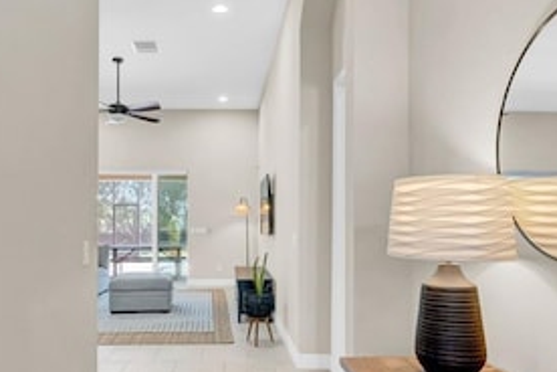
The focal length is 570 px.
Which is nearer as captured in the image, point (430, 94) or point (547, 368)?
point (547, 368)

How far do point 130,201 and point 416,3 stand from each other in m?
9.25

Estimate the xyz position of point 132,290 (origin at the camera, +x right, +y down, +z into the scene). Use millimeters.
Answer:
(-2023, 1449, 7505)

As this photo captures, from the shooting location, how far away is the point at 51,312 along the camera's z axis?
2.07 metres

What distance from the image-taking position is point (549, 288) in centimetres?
176

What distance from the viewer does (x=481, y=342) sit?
177 centimetres

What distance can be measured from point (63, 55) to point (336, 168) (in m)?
2.97

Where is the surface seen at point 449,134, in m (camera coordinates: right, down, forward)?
(0.70, -0.19, 2.49)

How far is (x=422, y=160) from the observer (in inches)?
108

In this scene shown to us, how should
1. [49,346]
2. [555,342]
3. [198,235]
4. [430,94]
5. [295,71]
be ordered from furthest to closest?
[198,235]
[295,71]
[430,94]
[49,346]
[555,342]

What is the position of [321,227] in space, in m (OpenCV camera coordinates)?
(0.36, 0.39, 5.01)

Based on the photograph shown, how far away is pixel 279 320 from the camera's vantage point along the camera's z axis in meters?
6.29

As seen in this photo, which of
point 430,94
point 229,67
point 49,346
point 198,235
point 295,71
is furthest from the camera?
point 198,235

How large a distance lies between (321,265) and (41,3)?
340cm

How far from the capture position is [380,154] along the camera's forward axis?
290 cm

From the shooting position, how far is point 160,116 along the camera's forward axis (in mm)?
11114

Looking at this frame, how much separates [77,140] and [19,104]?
0.70 meters

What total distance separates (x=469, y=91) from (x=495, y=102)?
204 mm

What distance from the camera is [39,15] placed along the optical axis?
6.76 feet

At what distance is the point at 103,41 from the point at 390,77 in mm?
4947

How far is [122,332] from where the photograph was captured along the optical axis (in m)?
6.25

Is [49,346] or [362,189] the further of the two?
[362,189]
